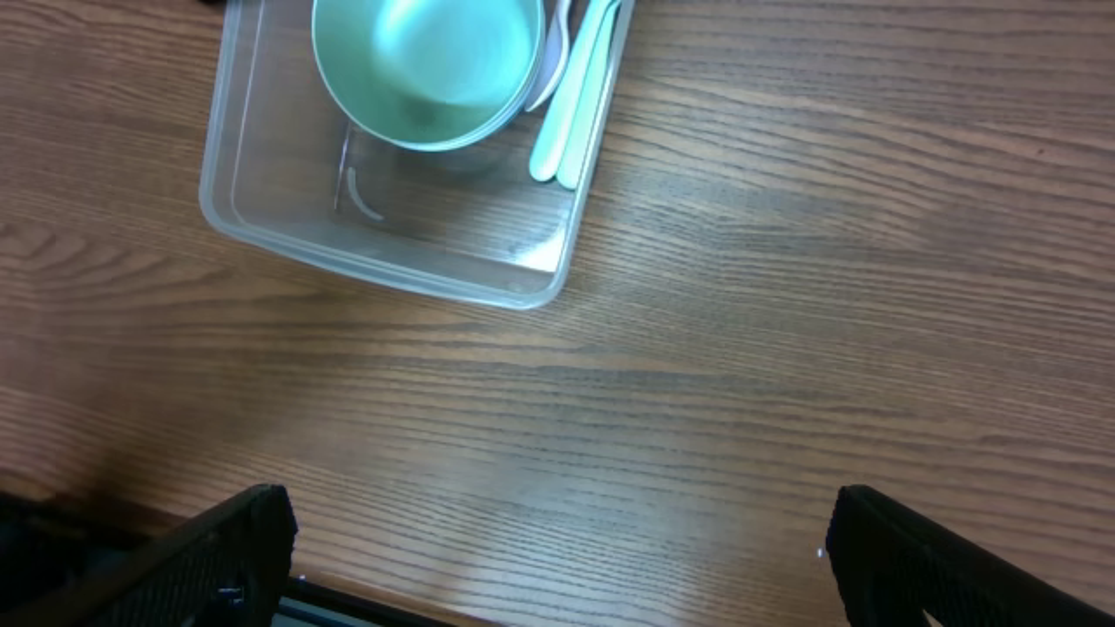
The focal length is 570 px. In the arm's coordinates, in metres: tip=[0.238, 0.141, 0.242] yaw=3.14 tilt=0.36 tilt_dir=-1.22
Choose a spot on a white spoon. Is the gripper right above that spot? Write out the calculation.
White spoon: at (554, 60)
Where the gripper would land: (610, 333)
Error right in the image: about -0.033 m
Error up in the image: about 0.161 m
Image right, in the arm's axes = (cos(yaw), sin(yaw)) = (cos(3.14), sin(3.14)) = (-1.000, 0.002)
Image up, in the arm's axes = (-sin(yaw), cos(yaw)) = (-0.002, -1.000)
Move = error right * image right + error up * image up = -0.033 * (-1.000, 0.002) + 0.161 * (-0.002, -1.000) = (0.033, -0.161) m
New position = tip + move = (0.238, 0.141) + (0.033, -0.161) = (0.271, -0.020) m
Length of the move = sqrt(0.033^2 + (-0.161)^2) = 0.164 m
Lined up (within 0.02 m)? 0.164 >= 0.02, so no
